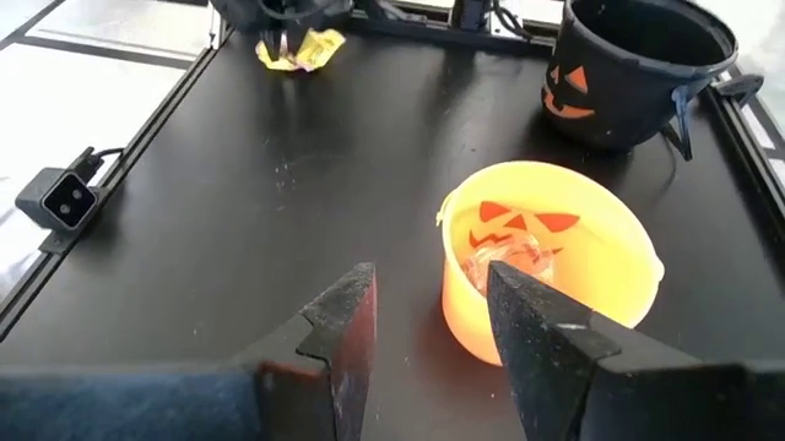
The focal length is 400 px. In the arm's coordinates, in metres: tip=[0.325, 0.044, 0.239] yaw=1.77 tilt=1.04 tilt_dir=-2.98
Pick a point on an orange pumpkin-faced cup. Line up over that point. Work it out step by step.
Orange pumpkin-faced cup: at (524, 197)
Spot straight below the gripper: below the image
Offset right in the image ≈ 0.109 m
Offset up in the image ≈ 0.171 m
Image right, in the arm's axes = (cos(yaw), sin(yaw)) = (cos(1.77), sin(1.77)) = (-0.198, 0.980)
Image up, in the arm's axes = (-sin(yaw), cos(yaw)) = (-0.980, -0.198)
Move = offset right × image right + offset up × image up = 0.109 × (-0.198, 0.980) + 0.171 × (-0.980, -0.198) = (-0.189, 0.073) m
Goal = tip + move = (0.325, 0.044) + (-0.189, 0.073) = (0.136, 0.117) m
Distance to move = √((-0.189)² + 0.073²) = 0.203 m
Lined up before the move (within 0.02 m)? 0.203 ≥ 0.02, so no
